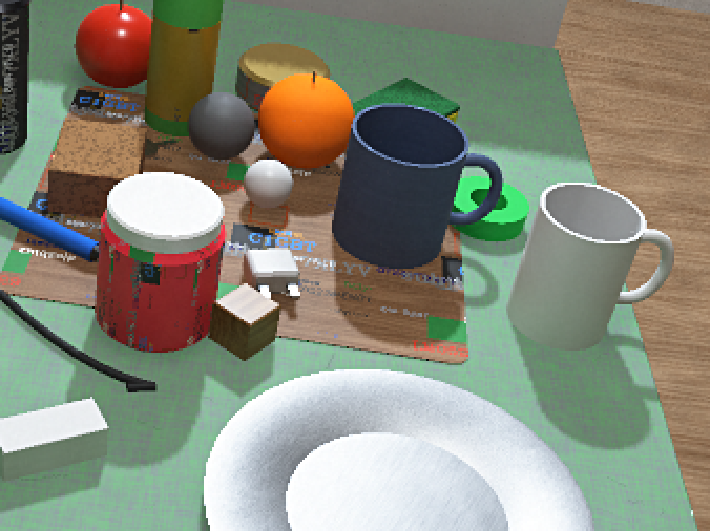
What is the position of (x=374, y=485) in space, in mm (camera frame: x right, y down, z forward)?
(13, 139, 799)

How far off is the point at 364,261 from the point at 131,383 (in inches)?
9.44

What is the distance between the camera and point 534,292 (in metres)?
0.938

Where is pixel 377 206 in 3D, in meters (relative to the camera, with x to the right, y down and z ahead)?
(0.017, -0.045, 0.964)

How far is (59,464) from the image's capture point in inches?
30.15

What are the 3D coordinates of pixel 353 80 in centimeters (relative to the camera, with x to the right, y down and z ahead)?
(-0.1, -17.9, 123.4)

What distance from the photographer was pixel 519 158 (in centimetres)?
116.9

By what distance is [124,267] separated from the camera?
82.1 cm

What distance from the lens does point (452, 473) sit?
821 millimetres

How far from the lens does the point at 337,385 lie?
2.807 feet

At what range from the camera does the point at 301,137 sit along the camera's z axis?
1041 mm

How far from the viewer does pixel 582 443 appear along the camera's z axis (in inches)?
34.34

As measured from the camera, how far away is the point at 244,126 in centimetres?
104.7
